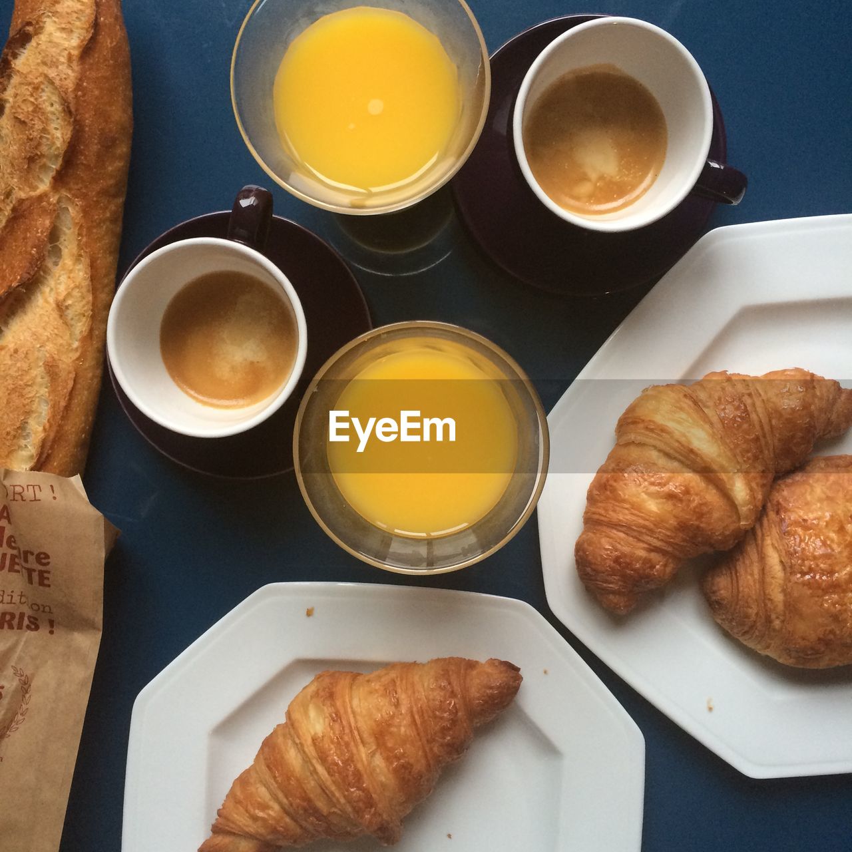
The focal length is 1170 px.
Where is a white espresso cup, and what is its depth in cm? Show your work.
Location: (151, 311)
Edge pixels: (158, 422), (246, 188)
Apparent span = sqrt((246 - 158)**2 + (422 - 188)**2) = 250 px
Physical span ~ 8.8 cm
Distance from the camera = focal length * physical span / apparent span = 1170 * 8.8 / 250 = 41.2 cm
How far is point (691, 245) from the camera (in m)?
0.438
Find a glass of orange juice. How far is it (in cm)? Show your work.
Location: (421, 446)
Edge pixels: (295, 426), (546, 467)
Apparent span = sqrt((546 - 295)**2 + (467 - 426)**2) = 254 px
Physical span ~ 8.8 cm
Distance from the camera = focal length * physical span / apparent span = 1170 * 8.8 / 254 = 40.5 cm
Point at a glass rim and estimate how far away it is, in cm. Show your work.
Location: (541, 450)
Edge pixels: (303, 394), (541, 490)
Apparent span = sqrt((541 - 303)**2 + (490 - 394)**2) = 257 px
Physical span ~ 8.8 cm
Distance from the camera = focal length * physical span / apparent span = 1170 * 8.8 / 257 = 40.1 cm
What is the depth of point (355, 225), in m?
0.458
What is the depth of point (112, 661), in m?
0.462
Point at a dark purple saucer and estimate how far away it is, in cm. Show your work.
Location: (539, 227)
Edge pixels: (486, 119), (636, 285)
Apparent span = sqrt((636 - 486)**2 + (285 - 119)**2) = 224 px
Physical span ~ 8.3 cm
Distance from the camera = focal length * physical span / apparent span = 1170 * 8.3 / 224 = 43.4 cm
